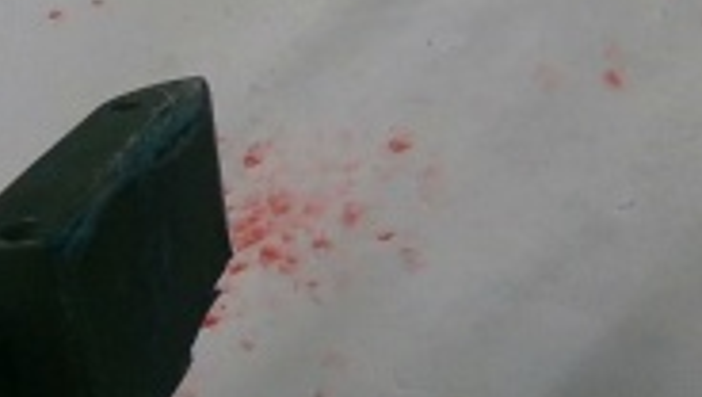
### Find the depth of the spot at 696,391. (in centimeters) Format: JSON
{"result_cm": 12.8}

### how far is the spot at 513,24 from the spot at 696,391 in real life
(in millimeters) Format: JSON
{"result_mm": 89}

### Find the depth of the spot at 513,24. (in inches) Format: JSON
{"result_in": 7.0}

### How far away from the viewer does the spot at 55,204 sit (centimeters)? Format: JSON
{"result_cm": 8.2}

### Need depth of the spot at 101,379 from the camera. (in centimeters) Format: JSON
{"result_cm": 8.1}

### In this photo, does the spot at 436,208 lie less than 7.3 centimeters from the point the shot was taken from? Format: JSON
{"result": false}

